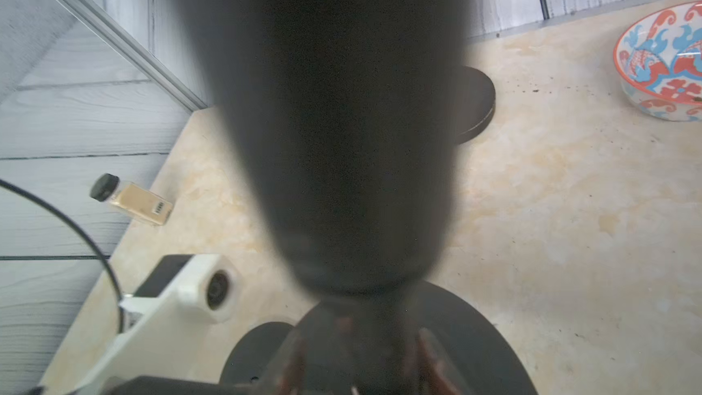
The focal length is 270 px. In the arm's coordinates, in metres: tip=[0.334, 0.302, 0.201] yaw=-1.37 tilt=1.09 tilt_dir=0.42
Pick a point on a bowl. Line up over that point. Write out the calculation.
Bowl: at (683, 56)
Going straight down, the gripper lands at: (444, 359)
Offset right in the image: about 0.259 m
Offset up in the image: about 0.227 m
Image right, in the arm's axes = (cos(yaw), sin(yaw)) = (cos(-1.37), sin(-1.37)) = (0.199, -0.980)
Image up, in the arm's axes = (-sin(yaw), cos(yaw)) = (0.980, 0.199)
Move = offset right * image right + offset up * image up = 0.259 * (0.199, -0.980) + 0.227 * (0.980, 0.199) = (0.274, -0.209) m
Target = tip + move = (0.334, 0.302) + (0.274, -0.209) = (0.608, 0.093) m
Distance to move = sqrt(0.274^2 + (-0.209)^2) = 0.345 m
Lined up before moving (within 0.02 m)? 0.345 >= 0.02, so no
